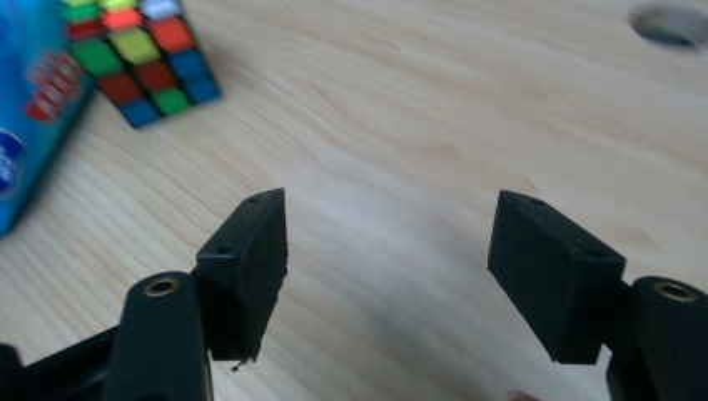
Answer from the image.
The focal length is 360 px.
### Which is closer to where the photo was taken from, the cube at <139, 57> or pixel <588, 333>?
Pixel <588, 333>

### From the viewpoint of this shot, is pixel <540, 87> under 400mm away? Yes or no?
Yes

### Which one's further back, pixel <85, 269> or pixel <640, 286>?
Pixel <85, 269>

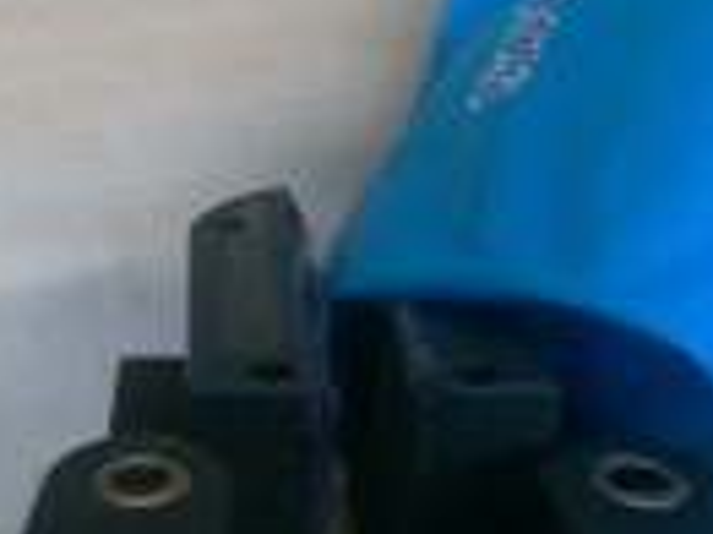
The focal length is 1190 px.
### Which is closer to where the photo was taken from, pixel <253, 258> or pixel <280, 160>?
Pixel <253, 258>

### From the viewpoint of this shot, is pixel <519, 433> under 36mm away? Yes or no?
No

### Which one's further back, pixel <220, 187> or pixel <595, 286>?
Pixel <220, 187>

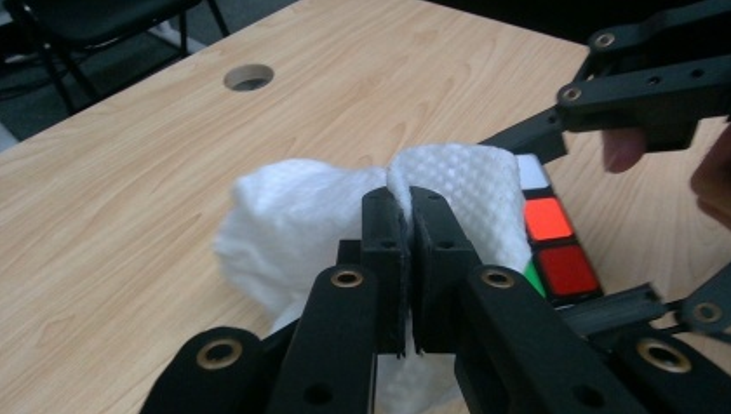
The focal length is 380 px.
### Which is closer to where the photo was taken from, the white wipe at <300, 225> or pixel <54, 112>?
The white wipe at <300, 225>

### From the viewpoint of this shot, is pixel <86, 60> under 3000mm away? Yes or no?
Yes

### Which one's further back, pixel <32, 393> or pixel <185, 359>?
Pixel <32, 393>

